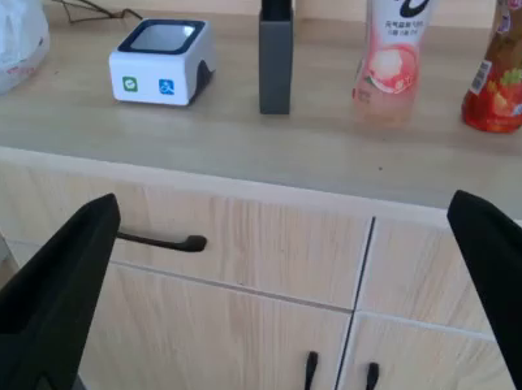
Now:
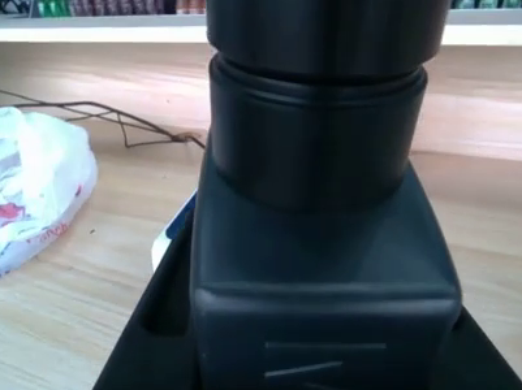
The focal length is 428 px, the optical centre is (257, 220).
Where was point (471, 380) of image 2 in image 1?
on the gripper
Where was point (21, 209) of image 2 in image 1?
out of view
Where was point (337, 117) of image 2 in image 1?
moved
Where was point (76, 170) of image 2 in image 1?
[36, 24]
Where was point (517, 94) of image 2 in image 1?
out of view
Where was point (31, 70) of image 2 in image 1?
out of view
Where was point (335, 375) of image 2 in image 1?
moved
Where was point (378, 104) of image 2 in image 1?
moved
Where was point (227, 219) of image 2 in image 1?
moved
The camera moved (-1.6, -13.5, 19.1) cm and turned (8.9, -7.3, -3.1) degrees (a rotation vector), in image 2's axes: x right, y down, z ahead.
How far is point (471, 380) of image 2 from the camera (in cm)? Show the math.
Match in image 1: it moves with the camera, so can't triangulate
Estimated depth ~ 7.2 cm
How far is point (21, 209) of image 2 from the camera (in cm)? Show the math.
Match in image 1: out of view, so can't triangulate
Estimated depth ~ 50.9 cm
